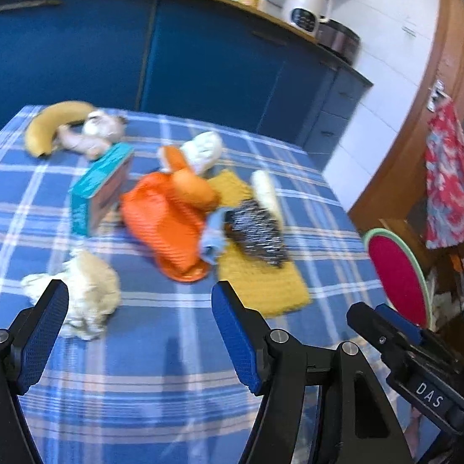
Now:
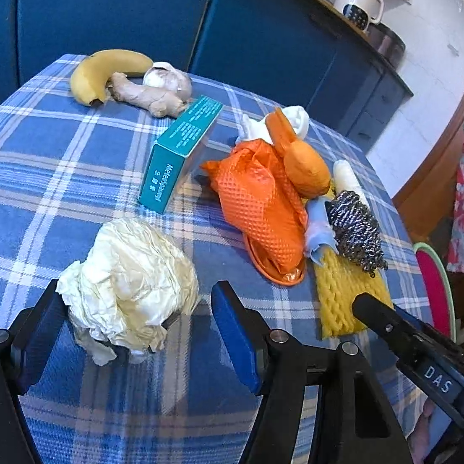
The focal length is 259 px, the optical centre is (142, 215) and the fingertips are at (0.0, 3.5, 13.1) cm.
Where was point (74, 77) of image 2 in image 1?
[27, 135]
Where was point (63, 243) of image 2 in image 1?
[21, 263]
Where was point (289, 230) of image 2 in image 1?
[186, 239]
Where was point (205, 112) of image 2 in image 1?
[114, 157]
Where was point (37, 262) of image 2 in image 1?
[5, 276]
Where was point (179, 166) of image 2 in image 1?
[88, 204]
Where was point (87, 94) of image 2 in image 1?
[35, 150]
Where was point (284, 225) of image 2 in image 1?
[180, 236]
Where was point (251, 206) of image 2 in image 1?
[147, 225]
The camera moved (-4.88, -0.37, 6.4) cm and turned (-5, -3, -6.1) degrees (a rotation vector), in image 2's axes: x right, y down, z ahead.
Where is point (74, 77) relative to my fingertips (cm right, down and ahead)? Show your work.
In image 1: (27, 135)
Lens distortion: too large to triangulate
Depth ~ 21.9 cm
Right of the camera ~ -6.5 cm
Down from the camera ~ -13.4 cm
Offset = (right, down, depth) - fingertips = (-6.5, -13.4, 21.9) - (0.0, 3.5, 13.1) = (-6.5, -16.9, 8.8) cm
Would the fingertips close on that exact spot? no
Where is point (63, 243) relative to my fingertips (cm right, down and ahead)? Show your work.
In image 1: (21, 263)
Lens distortion: too large to triangulate
Depth ~ 14.1 cm
Right of the camera = (x - centre x) * depth / focal length = (63 - 142) * 14.1 / 259 = -4.3 cm
Down from the camera = (y - centre y) * depth / focal length = (243 - 215) * 14.1 / 259 = 1.5 cm
Offset = (right, down, depth) - fingertips = (-4.3, 1.5, 14.1) - (0.0, 3.5, 13.1) = (-4.3, -2.0, 1.0) cm
Would the fingertips close on that exact spot? no
